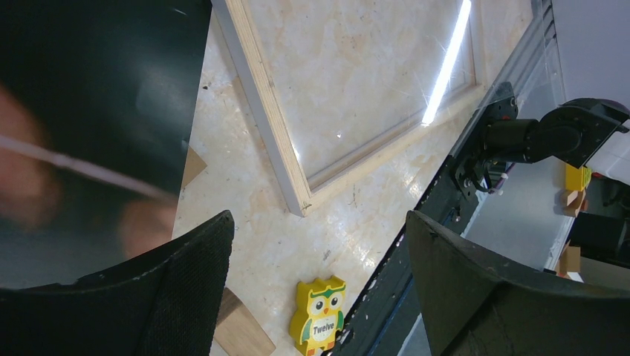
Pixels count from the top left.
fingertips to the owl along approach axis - 0.5 inches.
